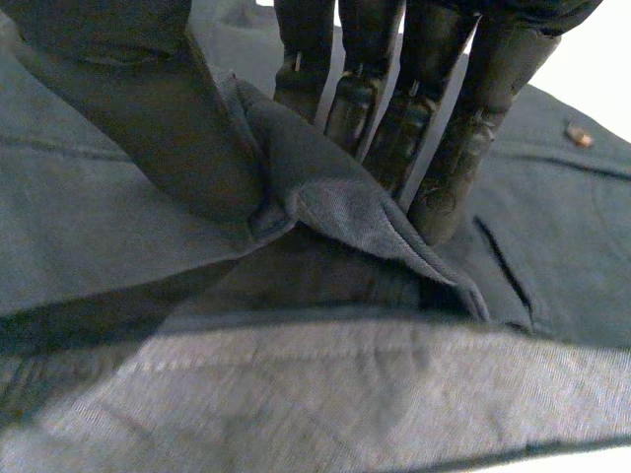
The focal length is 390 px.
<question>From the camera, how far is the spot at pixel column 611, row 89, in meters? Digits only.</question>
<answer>0.526</answer>
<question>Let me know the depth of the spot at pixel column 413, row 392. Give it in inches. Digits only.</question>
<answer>9.3</answer>
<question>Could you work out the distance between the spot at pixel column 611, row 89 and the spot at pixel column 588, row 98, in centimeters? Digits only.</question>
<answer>5.9</answer>
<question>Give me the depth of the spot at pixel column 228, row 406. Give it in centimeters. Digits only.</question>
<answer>21.8</answer>
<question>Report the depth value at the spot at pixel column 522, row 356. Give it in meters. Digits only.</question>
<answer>0.260</answer>
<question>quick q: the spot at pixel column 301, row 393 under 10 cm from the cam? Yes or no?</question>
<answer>No</answer>
